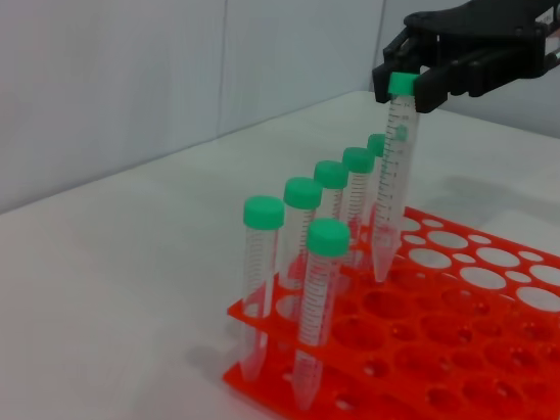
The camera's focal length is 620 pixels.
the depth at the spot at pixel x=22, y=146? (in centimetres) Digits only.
53
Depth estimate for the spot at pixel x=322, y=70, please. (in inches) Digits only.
35
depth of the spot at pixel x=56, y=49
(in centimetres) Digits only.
52
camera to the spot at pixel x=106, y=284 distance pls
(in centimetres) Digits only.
45
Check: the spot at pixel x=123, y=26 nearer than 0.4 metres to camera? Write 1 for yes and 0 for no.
0
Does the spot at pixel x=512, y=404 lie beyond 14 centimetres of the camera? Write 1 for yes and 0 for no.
1
